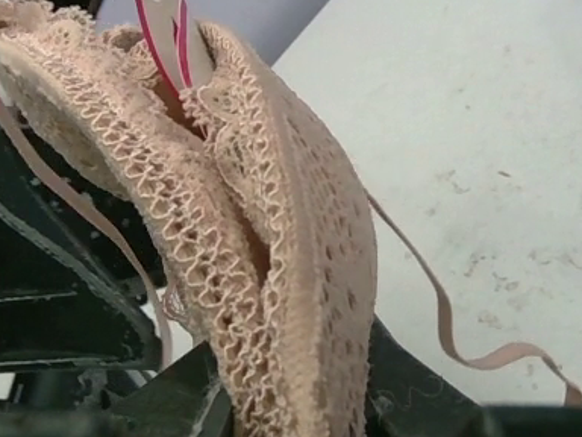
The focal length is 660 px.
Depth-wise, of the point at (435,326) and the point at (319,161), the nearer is the point at (319,161).
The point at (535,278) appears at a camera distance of 50.2 cm.
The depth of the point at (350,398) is 8.3 cm.
